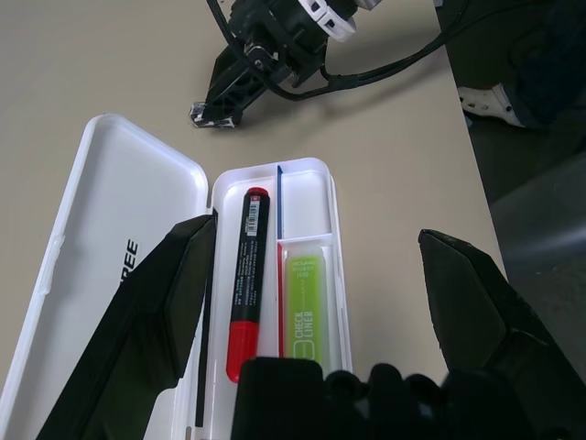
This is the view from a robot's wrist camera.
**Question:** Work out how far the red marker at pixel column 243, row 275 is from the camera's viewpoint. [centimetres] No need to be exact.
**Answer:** around 22 centimetres

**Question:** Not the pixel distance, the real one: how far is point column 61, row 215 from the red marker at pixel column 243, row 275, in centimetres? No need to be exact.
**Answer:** around 10 centimetres

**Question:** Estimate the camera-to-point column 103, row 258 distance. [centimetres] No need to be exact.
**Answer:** around 18 centimetres

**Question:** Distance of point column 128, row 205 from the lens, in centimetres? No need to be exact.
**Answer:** around 20 centimetres

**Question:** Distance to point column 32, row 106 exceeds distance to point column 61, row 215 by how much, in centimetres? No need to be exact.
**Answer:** around 21 centimetres

